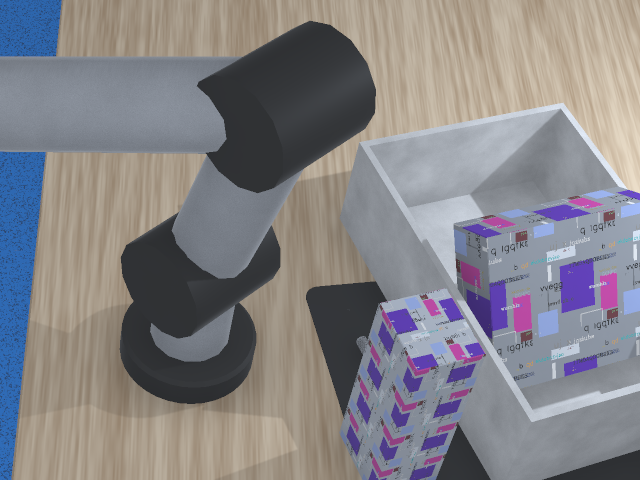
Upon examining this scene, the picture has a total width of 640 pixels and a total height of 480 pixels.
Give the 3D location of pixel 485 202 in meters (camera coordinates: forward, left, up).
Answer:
(1.737, -0.192, 0.044)

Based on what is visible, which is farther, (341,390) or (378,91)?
(378,91)

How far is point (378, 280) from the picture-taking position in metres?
1.62

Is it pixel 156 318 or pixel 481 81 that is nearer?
pixel 156 318

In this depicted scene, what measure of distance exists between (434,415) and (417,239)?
22.3 cm

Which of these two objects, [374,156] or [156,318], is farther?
[374,156]

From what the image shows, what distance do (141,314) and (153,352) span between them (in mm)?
49

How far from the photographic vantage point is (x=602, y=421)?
1446 mm

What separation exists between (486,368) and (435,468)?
0.11m

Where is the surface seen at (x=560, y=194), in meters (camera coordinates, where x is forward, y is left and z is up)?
(1.727, -0.277, 0.052)

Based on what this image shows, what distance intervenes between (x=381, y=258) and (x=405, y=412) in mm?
300

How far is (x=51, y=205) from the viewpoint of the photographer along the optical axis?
1627 mm

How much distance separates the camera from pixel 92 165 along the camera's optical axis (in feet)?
5.50

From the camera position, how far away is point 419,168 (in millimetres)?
1664

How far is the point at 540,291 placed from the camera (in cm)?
149.5

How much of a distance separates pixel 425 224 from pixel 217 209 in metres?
0.46

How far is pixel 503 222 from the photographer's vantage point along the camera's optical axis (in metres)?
1.50

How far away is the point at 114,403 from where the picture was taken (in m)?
1.47

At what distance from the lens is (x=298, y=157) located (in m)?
1.18

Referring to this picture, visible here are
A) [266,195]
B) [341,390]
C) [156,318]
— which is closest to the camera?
[266,195]

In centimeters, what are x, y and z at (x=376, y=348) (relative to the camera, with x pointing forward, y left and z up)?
(136.2, -5.1, -9.9)

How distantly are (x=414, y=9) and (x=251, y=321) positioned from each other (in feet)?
2.04

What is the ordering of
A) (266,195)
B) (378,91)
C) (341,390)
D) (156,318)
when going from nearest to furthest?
(266,195)
(156,318)
(341,390)
(378,91)
